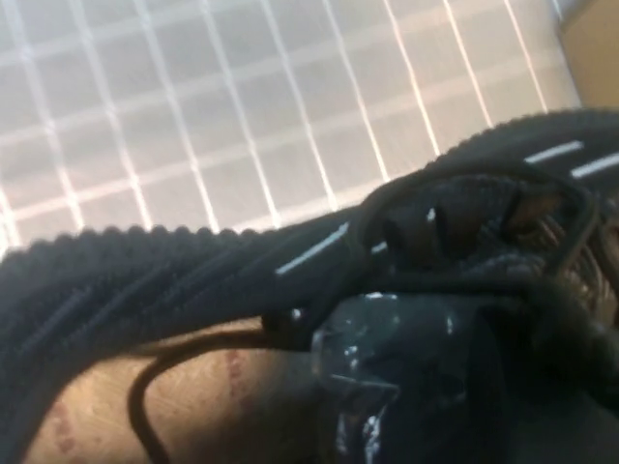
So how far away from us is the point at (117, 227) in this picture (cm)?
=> 35.8 cm
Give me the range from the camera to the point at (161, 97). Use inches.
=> 14.8 in
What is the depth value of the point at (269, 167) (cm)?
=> 37.6 cm
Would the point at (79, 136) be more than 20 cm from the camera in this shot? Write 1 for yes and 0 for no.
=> 1
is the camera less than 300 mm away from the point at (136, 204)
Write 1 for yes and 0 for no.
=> 0
